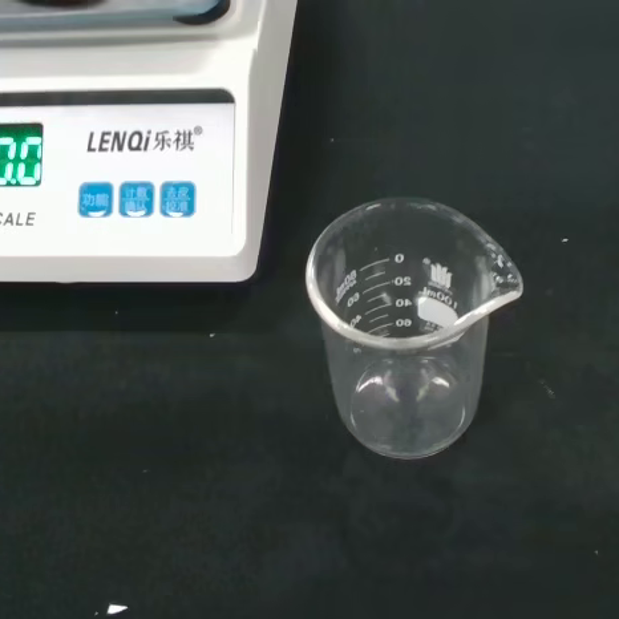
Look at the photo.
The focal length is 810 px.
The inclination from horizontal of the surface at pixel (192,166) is 28°.
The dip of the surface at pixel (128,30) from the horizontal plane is 81°.
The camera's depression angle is 54°.
